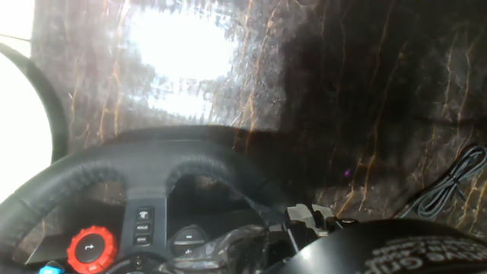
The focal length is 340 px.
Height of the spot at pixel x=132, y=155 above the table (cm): 9
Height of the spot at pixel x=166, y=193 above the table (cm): 11
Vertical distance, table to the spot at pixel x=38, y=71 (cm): 0
